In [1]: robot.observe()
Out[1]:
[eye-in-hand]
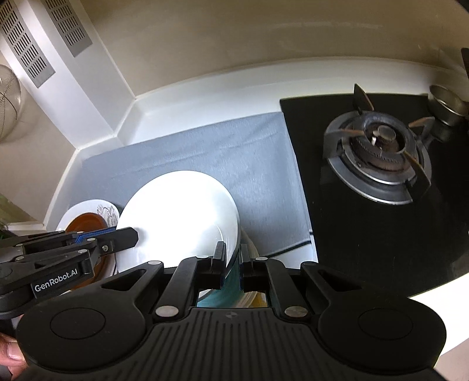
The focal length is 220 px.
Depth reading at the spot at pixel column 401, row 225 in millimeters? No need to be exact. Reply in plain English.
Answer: Close to 238 mm.
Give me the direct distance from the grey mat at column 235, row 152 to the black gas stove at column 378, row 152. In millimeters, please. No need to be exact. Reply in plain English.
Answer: About 234 mm.
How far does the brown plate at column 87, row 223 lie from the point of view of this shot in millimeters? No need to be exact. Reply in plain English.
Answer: 354 mm, roughly.
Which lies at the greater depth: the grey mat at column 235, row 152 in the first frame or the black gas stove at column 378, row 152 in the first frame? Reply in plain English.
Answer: Looks like the grey mat.
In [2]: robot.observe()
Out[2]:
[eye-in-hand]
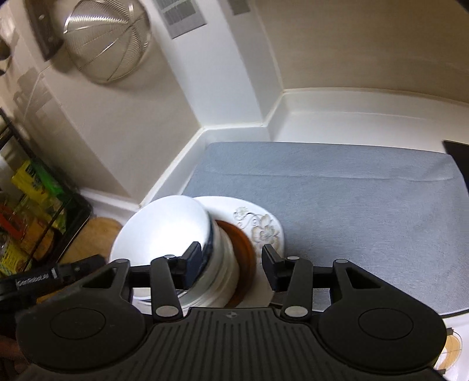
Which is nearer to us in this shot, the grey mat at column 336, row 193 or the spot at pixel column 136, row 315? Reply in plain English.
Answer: The spot at pixel column 136, row 315, it seems.
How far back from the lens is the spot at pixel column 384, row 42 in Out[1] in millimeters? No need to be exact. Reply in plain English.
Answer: Depth: 337 mm.
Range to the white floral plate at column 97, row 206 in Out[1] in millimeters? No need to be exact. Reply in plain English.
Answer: 354 mm or so.
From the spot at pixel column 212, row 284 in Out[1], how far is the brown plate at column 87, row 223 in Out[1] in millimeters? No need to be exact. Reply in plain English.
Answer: About 377 mm.
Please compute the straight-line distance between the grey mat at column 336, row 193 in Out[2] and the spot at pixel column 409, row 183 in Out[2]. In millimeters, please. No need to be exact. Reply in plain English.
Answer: I'd say 123 mm.
